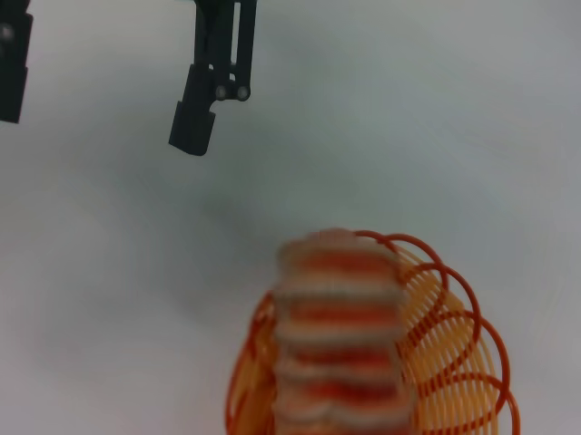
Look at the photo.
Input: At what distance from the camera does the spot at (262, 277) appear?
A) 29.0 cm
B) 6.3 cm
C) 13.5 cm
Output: A)
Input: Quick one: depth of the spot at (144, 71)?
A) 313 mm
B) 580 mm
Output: A)
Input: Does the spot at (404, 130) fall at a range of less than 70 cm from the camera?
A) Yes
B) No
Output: A)
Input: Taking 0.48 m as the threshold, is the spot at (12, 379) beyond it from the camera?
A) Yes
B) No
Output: B)
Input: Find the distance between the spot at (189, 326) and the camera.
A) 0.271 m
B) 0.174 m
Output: A)
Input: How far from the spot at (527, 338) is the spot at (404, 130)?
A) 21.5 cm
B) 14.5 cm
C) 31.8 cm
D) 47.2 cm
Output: B)
